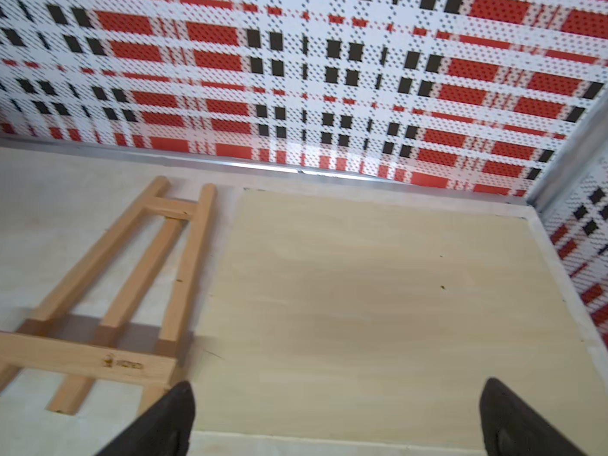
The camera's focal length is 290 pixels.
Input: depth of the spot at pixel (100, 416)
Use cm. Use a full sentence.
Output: The spot at pixel (100, 416) appears at a camera distance of 28.1 centimetres.
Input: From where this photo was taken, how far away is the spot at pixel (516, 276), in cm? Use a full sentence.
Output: In camera coordinates, the spot at pixel (516, 276) has a depth of 37.7 centimetres.
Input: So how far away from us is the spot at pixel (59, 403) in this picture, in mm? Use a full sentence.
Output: Seen from the camera, the spot at pixel (59, 403) lies at a depth of 283 millimetres.
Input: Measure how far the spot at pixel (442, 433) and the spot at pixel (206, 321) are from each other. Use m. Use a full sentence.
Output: The straight-line distance between the spot at pixel (442, 433) and the spot at pixel (206, 321) is 0.268 metres.
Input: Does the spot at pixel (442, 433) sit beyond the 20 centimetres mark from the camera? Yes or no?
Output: Yes.
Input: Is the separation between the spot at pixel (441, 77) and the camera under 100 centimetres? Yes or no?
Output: Yes.
